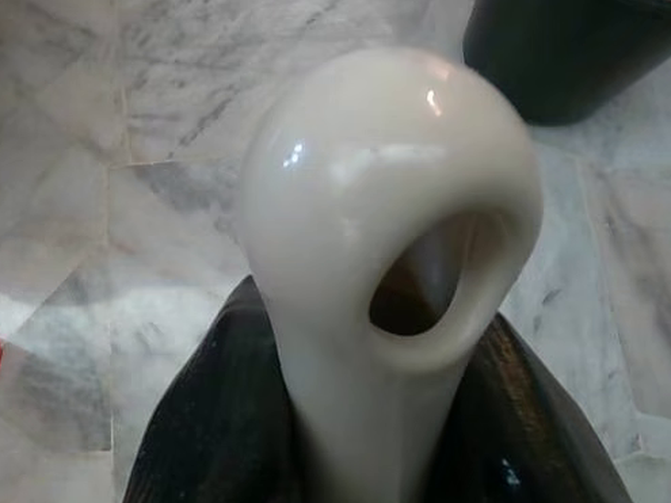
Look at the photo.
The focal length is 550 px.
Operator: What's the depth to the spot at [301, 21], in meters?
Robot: Maybe 0.841 meters.
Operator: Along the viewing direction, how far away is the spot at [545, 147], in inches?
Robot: That's 32.6 inches.
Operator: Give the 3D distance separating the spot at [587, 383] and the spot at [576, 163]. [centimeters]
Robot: Best guess: 31.7 centimeters.
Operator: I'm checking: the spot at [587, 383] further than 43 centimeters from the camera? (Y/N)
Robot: Y.
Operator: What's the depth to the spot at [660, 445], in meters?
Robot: It's roughly 0.726 meters from the lens.
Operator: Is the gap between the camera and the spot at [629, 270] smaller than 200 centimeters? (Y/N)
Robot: Y.
